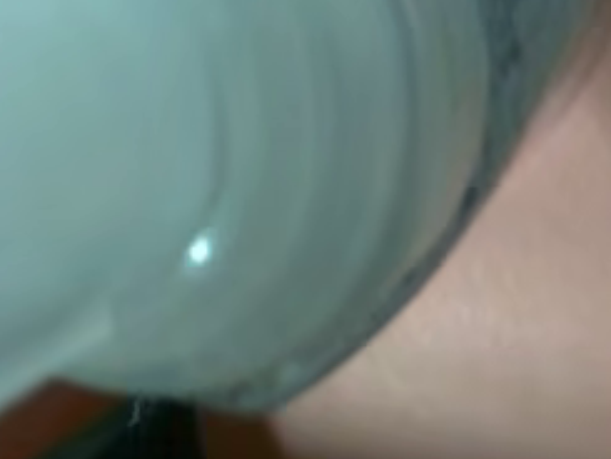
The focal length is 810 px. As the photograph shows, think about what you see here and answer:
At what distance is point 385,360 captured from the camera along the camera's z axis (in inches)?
7.54

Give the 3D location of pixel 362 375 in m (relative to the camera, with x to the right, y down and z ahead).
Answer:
(0.014, 0.034, 0.195)

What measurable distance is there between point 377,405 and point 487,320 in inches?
1.39

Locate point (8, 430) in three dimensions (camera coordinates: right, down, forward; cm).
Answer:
(-5.9, 4.1, 18.2)

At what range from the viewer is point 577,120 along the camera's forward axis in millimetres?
159

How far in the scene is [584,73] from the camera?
155 mm

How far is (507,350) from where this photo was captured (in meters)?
0.178

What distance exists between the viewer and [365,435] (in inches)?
7.84

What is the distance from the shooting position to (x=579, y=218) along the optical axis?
16.4cm

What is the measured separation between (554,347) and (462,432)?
3.1 centimetres

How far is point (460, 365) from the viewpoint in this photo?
18.4cm

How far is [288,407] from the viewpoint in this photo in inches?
8.09

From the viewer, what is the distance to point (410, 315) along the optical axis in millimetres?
186

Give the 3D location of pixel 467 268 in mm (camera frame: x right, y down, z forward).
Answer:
(36, 9, 177)
